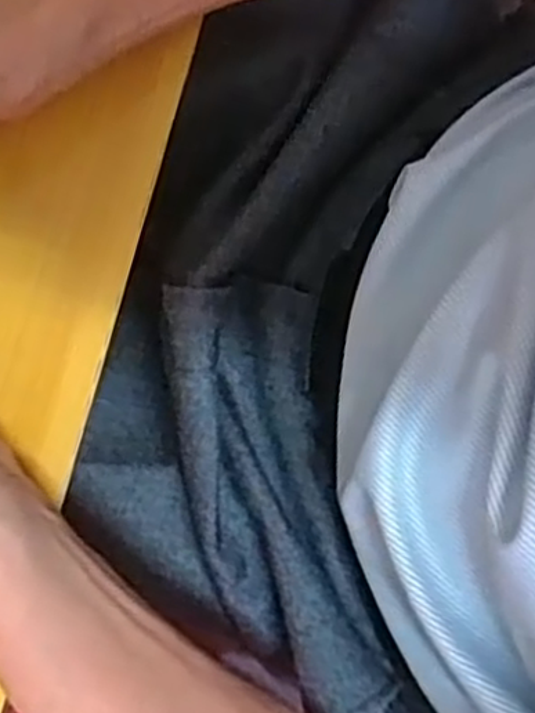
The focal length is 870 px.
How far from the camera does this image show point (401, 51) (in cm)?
39.8

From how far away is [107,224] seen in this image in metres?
0.359

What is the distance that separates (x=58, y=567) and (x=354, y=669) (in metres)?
0.142

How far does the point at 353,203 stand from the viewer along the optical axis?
408 mm

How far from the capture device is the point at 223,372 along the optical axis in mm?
415

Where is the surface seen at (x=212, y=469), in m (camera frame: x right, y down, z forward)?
(-0.024, 0.045, 0.381)

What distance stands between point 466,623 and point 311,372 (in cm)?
11.2

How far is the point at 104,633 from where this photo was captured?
11.54 inches

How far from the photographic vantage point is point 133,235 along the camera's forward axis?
36.1cm

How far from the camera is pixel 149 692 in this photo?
0.968 ft

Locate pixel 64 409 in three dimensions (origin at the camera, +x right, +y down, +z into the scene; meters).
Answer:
(-0.081, 0.020, 0.349)

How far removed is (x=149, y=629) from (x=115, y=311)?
0.118 meters

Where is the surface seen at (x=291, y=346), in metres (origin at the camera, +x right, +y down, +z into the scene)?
(0.009, -0.006, 0.401)

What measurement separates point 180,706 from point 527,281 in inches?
6.95

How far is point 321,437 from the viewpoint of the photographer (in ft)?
1.309

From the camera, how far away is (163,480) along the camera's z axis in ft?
1.363

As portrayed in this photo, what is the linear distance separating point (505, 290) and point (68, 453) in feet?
0.563
